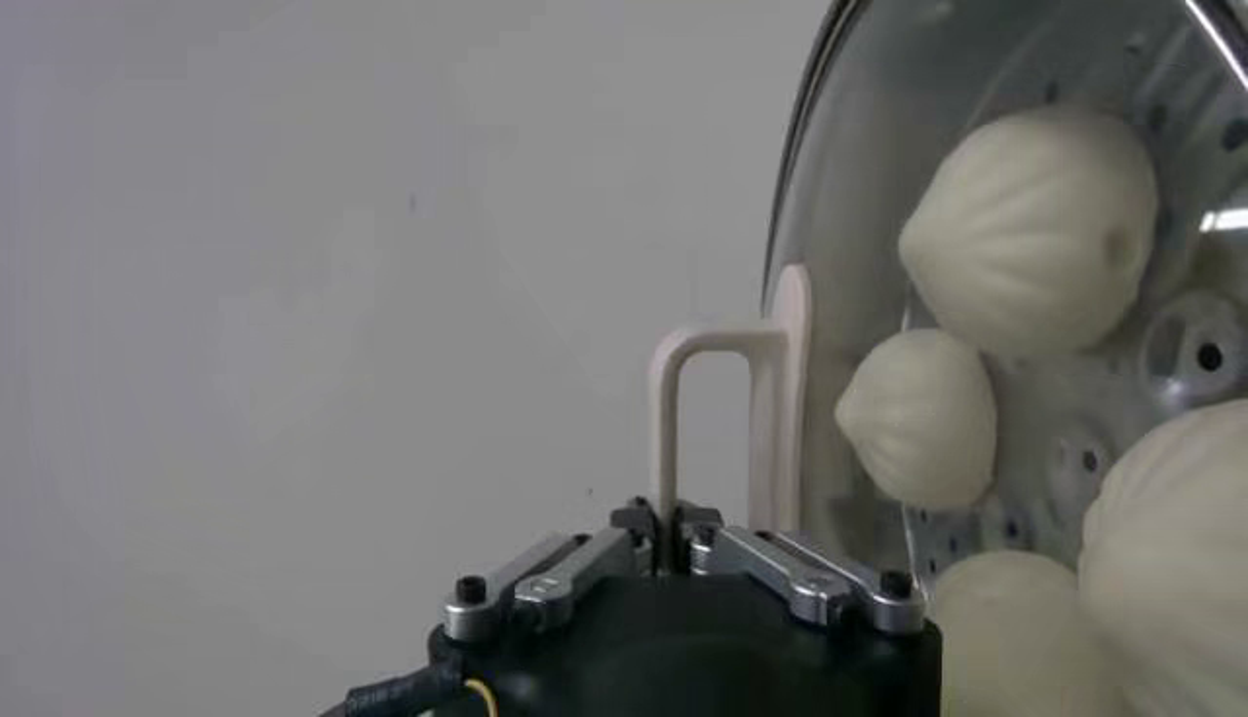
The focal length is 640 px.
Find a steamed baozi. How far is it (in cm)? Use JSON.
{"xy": [1028, 201], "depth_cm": 16.7}
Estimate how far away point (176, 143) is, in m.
0.483
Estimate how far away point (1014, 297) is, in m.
0.175
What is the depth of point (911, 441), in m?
0.249
